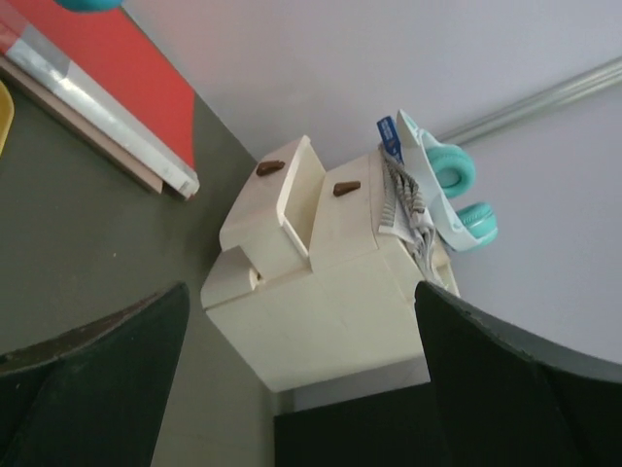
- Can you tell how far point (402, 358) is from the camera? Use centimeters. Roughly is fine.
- About 48 cm.
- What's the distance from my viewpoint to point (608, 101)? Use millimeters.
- That's 647 mm.
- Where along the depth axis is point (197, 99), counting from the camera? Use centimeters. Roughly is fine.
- Somewhere near 64 cm.
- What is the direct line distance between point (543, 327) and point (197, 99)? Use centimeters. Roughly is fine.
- Roughly 63 cm.
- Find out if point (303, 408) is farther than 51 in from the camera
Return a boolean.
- False
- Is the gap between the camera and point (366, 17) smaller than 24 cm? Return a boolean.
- False
